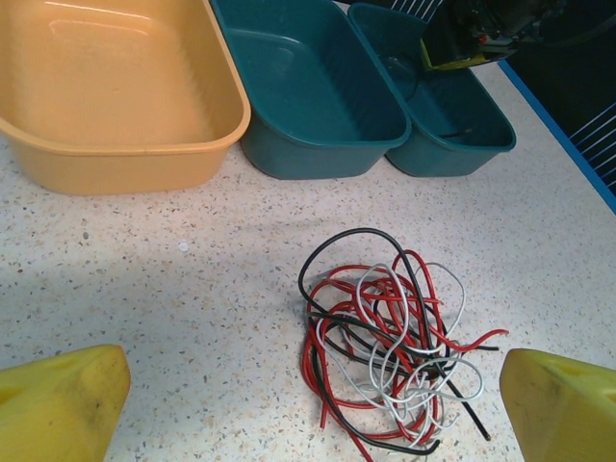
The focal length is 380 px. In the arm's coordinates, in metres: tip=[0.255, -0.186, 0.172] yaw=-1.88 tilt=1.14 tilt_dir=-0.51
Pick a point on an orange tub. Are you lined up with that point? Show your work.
Orange tub: at (115, 164)
Going straight down, the gripper lands at: (200, 440)
Offset right in the picture ~ -0.087 m
Offset up in the picture ~ 0.140 m
Picture right, in the arm's axes = (cos(yaw), sin(yaw)) = (cos(-1.88), sin(-1.88)) = (-0.304, -0.953)
Picture up, in the arm's axes = (-sin(yaw), cos(yaw)) = (0.953, -0.304)
Move = offset right * picture right + offset up * picture up = -0.087 * (-0.304, -0.953) + 0.140 * (0.953, -0.304) = (0.160, 0.040) m
New position = tip + move = (0.255, -0.186) + (0.160, 0.040) = (0.415, -0.146) m
Distance to move = sqrt(0.160**2 + 0.040**2) = 0.165 m
Lined up (within 0.02 m)? 0.165 >= 0.02, so no
